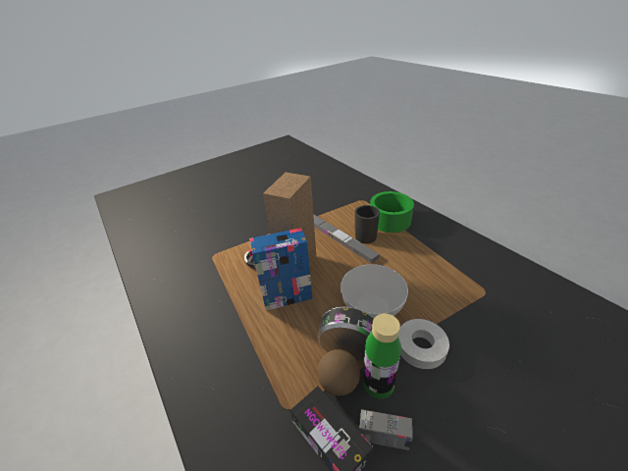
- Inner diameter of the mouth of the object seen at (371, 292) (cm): 10
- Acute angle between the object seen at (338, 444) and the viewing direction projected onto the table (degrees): 38
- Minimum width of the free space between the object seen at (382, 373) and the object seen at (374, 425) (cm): 3
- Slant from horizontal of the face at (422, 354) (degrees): 1
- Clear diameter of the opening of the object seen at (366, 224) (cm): 4
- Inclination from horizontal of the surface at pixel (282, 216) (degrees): 90
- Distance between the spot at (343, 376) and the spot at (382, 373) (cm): 5
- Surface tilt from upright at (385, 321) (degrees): 90
